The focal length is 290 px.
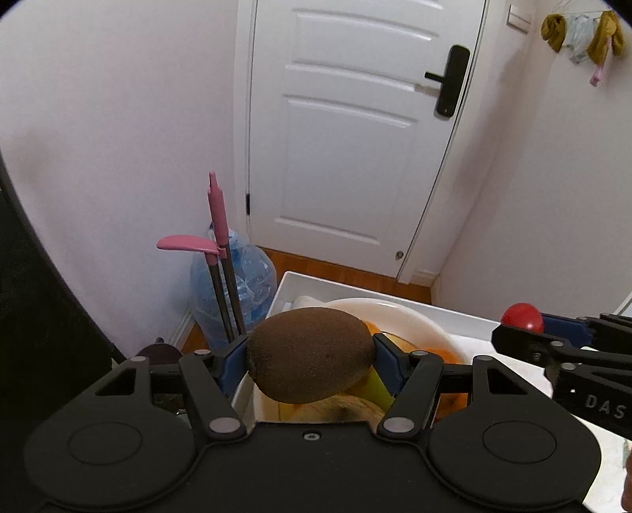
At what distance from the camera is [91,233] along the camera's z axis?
504 millimetres

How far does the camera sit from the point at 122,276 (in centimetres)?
65.1

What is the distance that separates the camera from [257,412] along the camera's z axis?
7.82 inches

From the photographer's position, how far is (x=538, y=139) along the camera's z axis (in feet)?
1.990

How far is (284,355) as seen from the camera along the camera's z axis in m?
0.124

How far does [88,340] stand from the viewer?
34.3 cm

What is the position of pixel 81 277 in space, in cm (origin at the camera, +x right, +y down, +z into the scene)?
(-50.2, 0.8, 49.6)

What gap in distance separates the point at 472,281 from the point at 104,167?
1.189m

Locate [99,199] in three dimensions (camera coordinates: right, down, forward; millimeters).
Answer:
(-462, -162, 504)

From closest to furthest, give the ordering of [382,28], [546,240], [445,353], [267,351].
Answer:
[267,351] < [445,353] < [546,240] < [382,28]

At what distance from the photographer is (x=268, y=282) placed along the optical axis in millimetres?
878

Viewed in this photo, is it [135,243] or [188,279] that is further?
[188,279]

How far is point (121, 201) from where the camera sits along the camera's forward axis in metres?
0.582

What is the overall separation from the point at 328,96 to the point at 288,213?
1.848 feet

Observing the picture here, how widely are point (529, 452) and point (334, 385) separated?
94 millimetres

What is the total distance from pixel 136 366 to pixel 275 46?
1.112m

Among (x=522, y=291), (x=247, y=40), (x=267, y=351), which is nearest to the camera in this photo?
(x=267, y=351)

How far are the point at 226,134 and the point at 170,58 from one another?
480mm

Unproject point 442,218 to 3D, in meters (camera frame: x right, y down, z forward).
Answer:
(0.558, -0.237, 1.163)

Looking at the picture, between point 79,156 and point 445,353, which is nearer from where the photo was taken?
point 445,353

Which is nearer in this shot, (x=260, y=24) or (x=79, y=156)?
(x=79, y=156)

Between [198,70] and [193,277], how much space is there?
25.56 inches

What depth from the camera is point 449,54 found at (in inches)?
27.49
